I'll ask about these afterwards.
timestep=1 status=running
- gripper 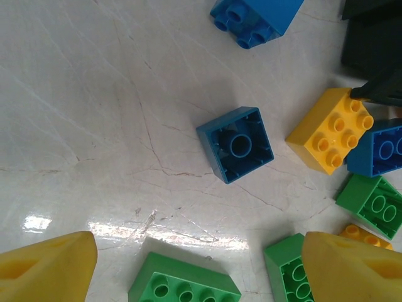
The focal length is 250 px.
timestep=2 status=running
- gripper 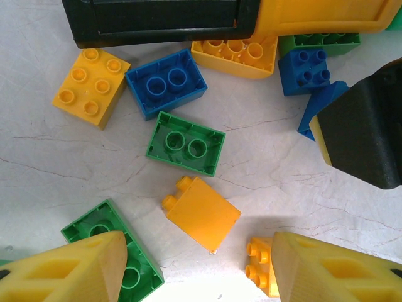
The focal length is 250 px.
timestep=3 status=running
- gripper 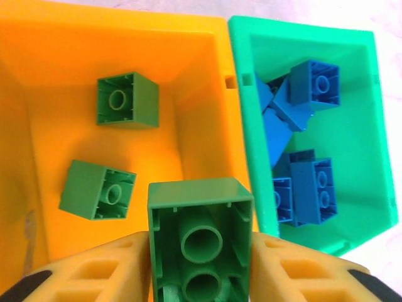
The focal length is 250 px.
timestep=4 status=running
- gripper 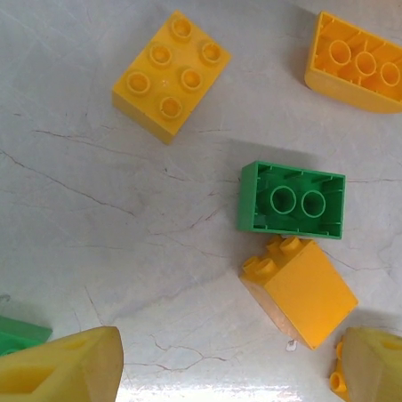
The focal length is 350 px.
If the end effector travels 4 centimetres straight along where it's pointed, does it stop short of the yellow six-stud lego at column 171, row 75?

Yes

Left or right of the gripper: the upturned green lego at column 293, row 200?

Right

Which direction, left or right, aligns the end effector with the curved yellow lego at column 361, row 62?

Right

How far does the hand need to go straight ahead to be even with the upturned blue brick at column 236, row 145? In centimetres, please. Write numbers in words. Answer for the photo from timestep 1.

Six centimetres

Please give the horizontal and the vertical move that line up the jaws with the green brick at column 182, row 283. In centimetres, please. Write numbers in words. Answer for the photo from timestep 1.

Left: one centimetre / down: six centimetres

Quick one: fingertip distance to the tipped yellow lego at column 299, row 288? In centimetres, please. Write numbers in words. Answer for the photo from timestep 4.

Seven centimetres

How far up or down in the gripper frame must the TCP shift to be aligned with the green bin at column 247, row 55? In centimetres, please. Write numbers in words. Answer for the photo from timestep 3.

Up: six centimetres

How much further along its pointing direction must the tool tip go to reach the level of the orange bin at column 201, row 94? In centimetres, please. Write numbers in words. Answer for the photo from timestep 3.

Eight centimetres

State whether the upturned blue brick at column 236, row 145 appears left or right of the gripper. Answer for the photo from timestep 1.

Right

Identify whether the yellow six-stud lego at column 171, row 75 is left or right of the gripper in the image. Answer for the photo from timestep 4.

Left

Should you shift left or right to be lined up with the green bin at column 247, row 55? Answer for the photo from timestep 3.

Right

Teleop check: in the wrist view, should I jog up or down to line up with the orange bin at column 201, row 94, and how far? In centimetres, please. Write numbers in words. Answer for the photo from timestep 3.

Up: four centimetres

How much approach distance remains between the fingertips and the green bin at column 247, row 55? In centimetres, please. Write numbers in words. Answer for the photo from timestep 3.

Seven centimetres

